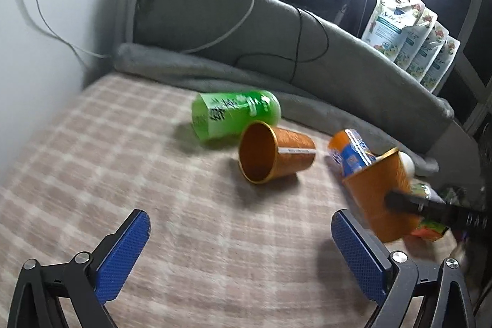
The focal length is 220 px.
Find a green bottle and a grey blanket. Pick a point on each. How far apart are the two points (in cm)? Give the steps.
Green bottle: at (218, 115), depth ≈ 25.7 cm
Grey blanket: at (187, 71), depth ≈ 35.4 cm
Gap in the image plane ≈ 11.4 cm
Depth gap = 35.4 - 25.7 = 9.7 cm
Distance = sqrt(gap in the image plane^2 + depth gap^2) = sqrt(11.4^2 + 9.7^2) = 15.0 cm
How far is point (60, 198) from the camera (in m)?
0.154
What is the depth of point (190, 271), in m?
0.159
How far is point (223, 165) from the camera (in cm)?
26.6
